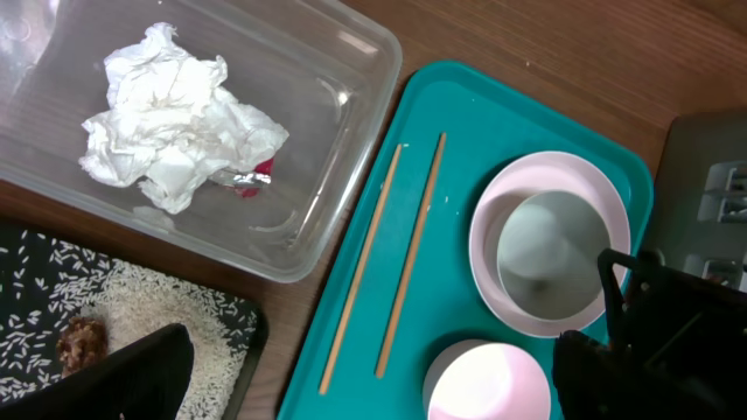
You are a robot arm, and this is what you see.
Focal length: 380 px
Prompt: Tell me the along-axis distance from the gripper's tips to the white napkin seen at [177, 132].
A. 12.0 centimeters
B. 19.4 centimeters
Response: B. 19.4 centimeters

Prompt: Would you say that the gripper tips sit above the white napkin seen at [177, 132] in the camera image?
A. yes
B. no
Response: B. no

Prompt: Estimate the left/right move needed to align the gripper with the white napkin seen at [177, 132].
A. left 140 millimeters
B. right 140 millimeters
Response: A. left 140 millimeters

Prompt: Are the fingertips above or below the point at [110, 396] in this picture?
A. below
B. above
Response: B. above

